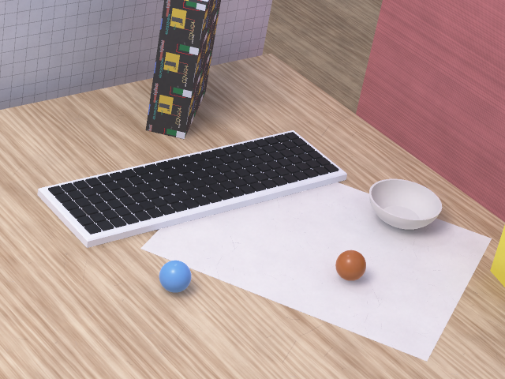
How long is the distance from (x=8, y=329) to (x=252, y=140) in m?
0.567

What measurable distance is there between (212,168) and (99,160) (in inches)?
6.29

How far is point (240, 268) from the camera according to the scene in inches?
69.14

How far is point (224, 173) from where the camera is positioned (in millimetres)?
1913

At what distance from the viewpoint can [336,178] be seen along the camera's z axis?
1.967 m

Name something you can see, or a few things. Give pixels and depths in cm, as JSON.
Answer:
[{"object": "ball", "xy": [175, 276], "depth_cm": 166.5}]

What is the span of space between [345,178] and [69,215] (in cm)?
43.0

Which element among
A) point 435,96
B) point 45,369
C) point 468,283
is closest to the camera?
point 45,369

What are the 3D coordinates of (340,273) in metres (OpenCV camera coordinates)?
(0.113, 0.108, 1.757)

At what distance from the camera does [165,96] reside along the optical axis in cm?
197.5

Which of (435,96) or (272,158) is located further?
(435,96)

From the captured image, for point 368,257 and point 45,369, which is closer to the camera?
point 45,369

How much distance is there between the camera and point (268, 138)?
201.6 cm

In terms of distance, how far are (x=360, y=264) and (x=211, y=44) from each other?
0.485 m

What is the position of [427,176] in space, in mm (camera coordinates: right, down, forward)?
(260, -19, 2033)

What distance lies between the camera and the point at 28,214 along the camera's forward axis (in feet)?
5.839

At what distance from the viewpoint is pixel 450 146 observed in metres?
2.368

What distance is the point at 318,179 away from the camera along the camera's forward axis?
6.387ft
